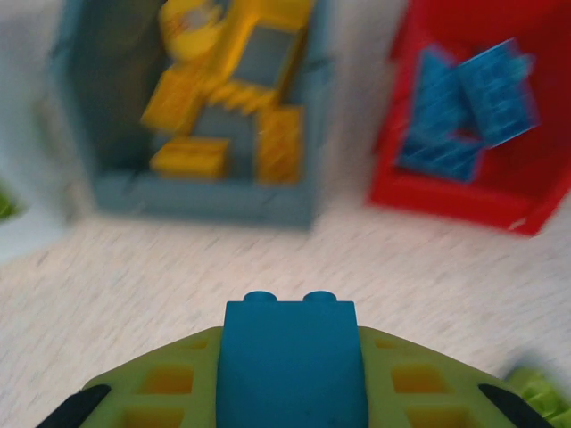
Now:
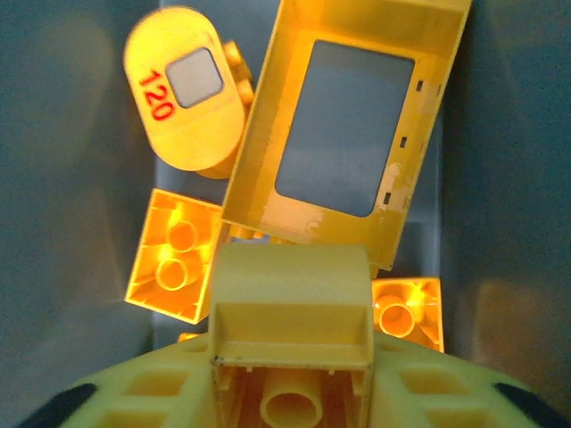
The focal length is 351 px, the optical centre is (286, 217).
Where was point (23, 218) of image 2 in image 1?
[121, 39]
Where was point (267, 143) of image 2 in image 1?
[226, 57]
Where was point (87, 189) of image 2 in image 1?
[140, 52]
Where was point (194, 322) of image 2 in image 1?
[180, 127]
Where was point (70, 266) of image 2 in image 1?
[129, 75]
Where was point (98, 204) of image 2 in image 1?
[142, 62]
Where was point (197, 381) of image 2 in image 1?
on the gripper
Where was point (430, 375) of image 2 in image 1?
on the gripper
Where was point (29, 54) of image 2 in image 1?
out of view
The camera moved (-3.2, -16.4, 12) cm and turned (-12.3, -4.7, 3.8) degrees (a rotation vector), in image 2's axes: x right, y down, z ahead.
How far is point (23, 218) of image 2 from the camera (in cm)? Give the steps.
In image 1: (121, 39)
Lens distortion: small
Without the rotation = (121, 39) rotated by (12.3, 4.7, -3.8) degrees = (120, -47)
Disparity in y = -47 - 218 = -265 px
Pixels from centre = -47 - 217 = -264 px
Depth = (focal length × move down - pixels from centre × move ahead) / disparity = (351 × (-16.4) - (-264) × 12) / (-265) = (-5756.4 - (-3168)) / (-265) = -2588.4 / (-265) = 9.8 cm
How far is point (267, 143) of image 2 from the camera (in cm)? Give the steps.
In image 1: (226, 57)
Lens distortion: small
Without the rotation = (226, 57) rotated by (12.3, 4.7, -3.8) degrees = (235, -38)
Disparity in y = -38 - 143 = -181 px
Pixels from centre = -38 - 217 = -255 px
Depth = (focal length × move down - pixels from centre × move ahead) / disparity = (351 × (-16.4) - (-255) × 12) / (-181) = (-5756.4 - (-3060)) / (-181) = -2696.4 / (-181) = 14.9 cm
